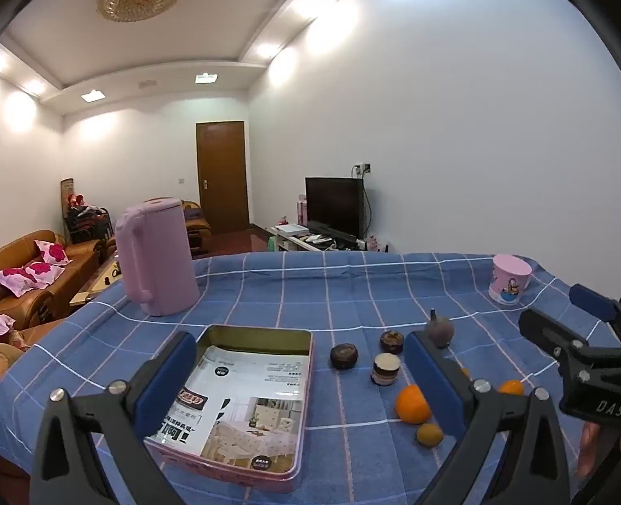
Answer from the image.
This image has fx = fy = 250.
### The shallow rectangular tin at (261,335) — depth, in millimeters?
Somewhere near 321 mm.

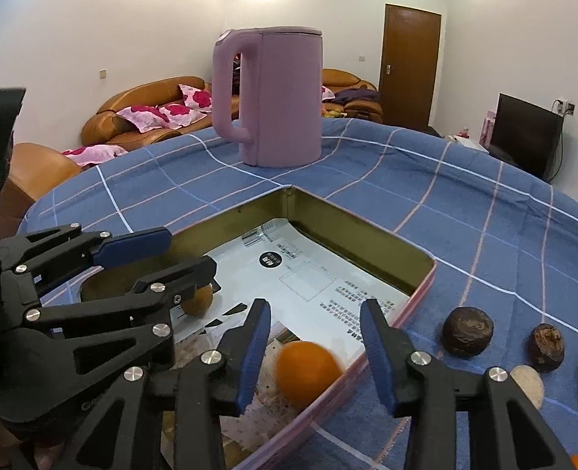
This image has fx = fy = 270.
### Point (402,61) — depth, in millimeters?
Somewhere near 3239 mm.

